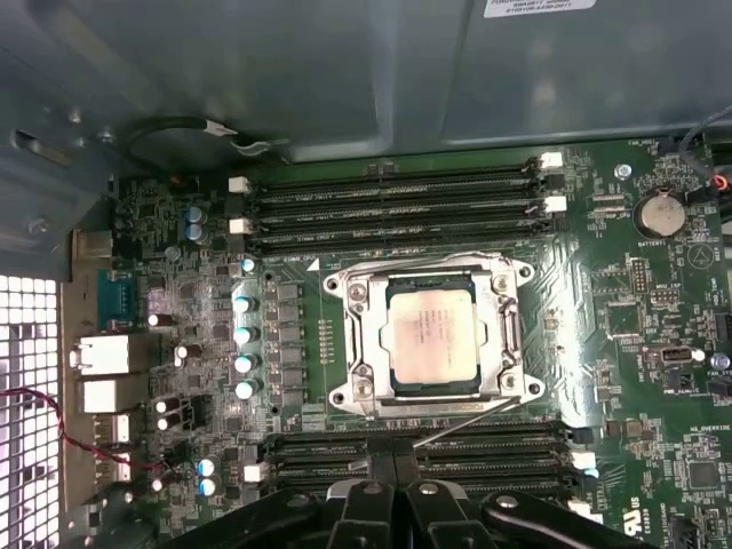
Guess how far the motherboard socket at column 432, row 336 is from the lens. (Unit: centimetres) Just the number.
21.3
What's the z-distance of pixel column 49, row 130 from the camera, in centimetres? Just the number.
15.8
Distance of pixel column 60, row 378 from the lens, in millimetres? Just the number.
194
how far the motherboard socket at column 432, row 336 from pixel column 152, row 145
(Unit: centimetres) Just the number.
15.1
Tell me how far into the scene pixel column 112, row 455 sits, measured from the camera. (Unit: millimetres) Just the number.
202
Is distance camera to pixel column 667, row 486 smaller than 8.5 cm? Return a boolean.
False
